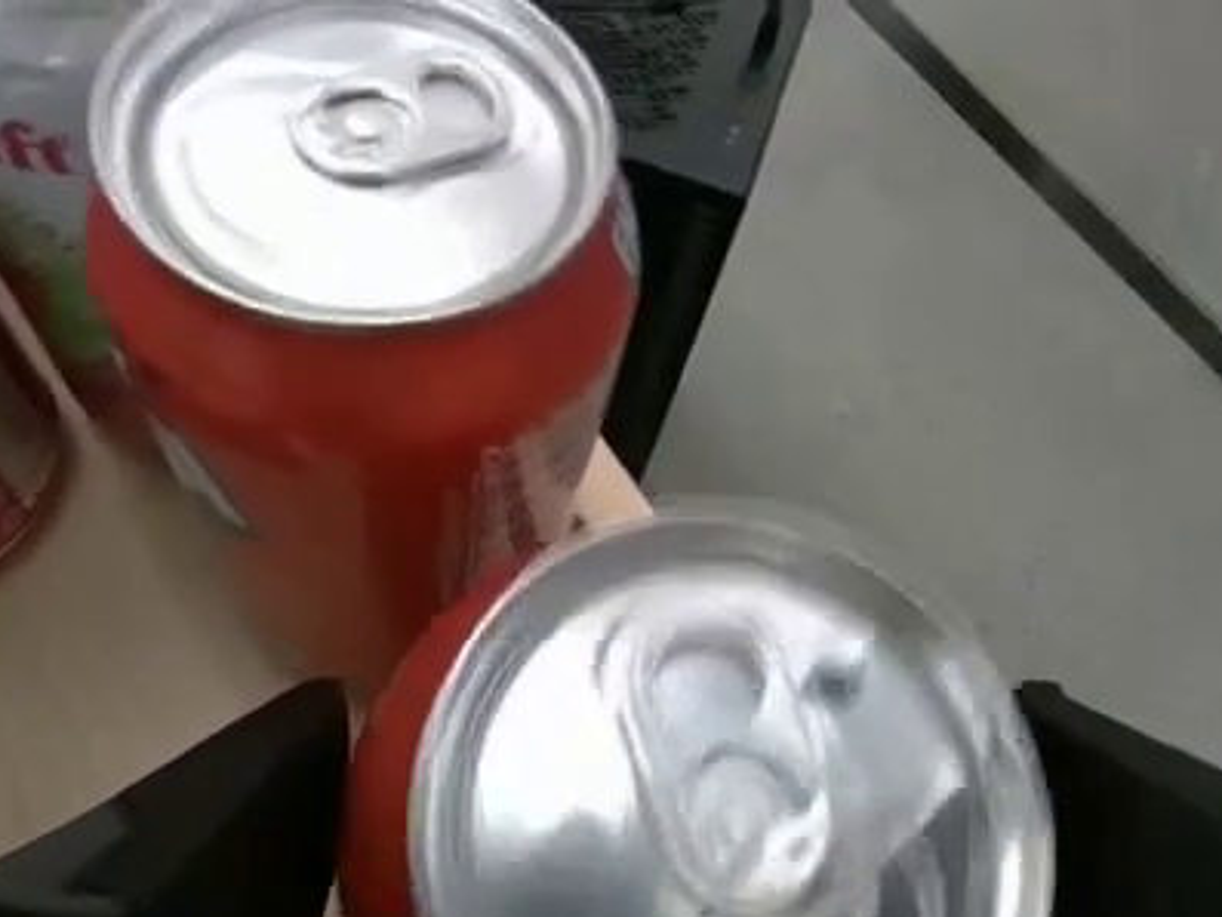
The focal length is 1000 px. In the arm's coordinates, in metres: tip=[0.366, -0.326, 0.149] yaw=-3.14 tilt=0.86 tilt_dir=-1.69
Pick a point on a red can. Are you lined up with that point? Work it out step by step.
Red can: at (706, 832)
Where the gripper would land if it went straight down: (685, 729)
Error right in the image ≈ -0.005 m (measured parallel to the ground, though from here the point appears right of the landing spot)
Error up in the image ≈ -0.017 m
Image right, in the arm's axes = (cos(yaw), sin(yaw)) = (cos(-3.14), sin(-3.14)) = (-1.000, -0.002)
Image up, in the arm's axes = (-sin(yaw), cos(yaw)) = (0.002, -1.000)
Move = error right * image right + error up * image up = -0.005 * (-1.000, -0.002) + (-0.017) * (0.002, -1.000) = (0.005, 0.017) m
Target = tip + move = (0.366, -0.326) + (0.005, 0.017) = (0.371, -0.309) m
Length of the move = sqrt(0.005^2 + 0.017^2) = 0.018 m
Lined up (within 0.02 m)? 0.018 < 0.02, so yes
